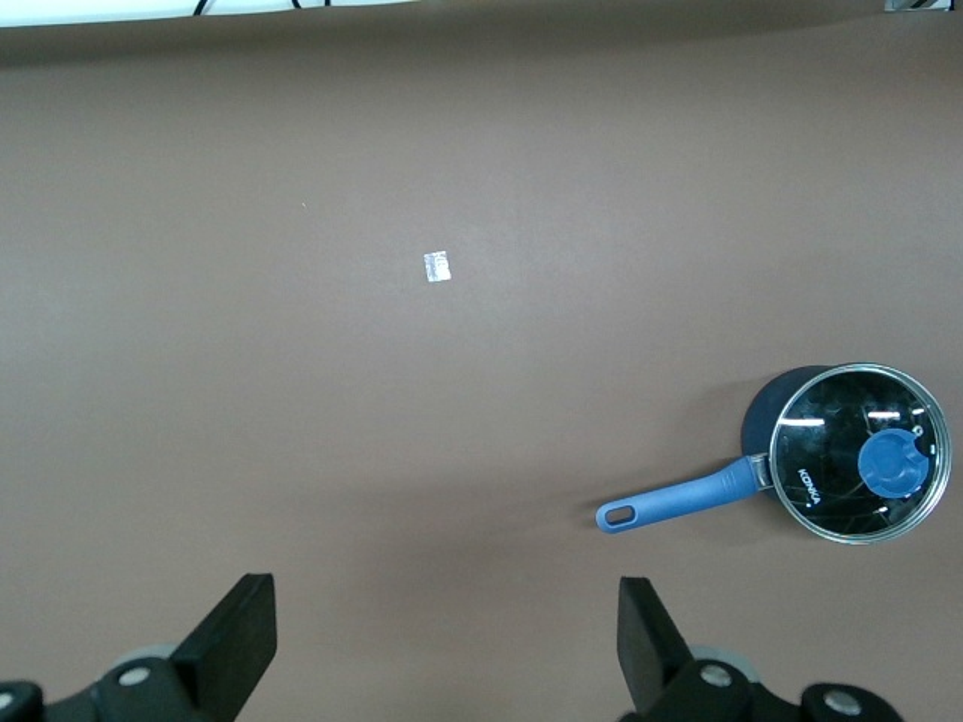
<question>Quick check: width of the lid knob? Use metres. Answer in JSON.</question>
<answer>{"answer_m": 0.054}</answer>
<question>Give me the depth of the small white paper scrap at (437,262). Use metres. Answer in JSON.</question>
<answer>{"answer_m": 0.627}</answer>
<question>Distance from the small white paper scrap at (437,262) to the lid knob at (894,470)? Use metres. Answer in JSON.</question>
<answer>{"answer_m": 0.471}</answer>
